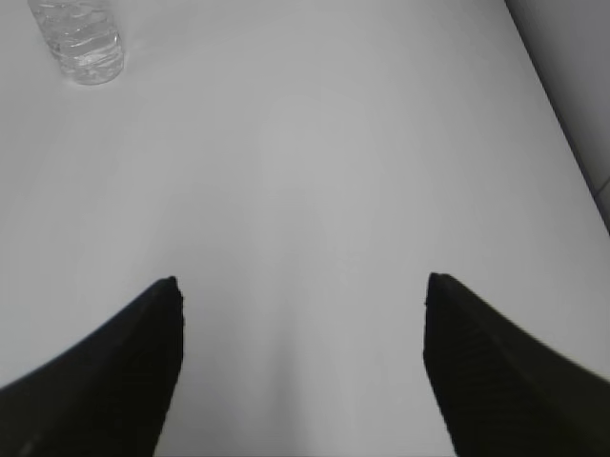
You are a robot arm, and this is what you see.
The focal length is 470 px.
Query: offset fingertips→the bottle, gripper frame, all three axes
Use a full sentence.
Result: To land the fingertips on the bottle, translate the gripper 20.7 cm left, 4.4 cm up and 39.1 cm forward.
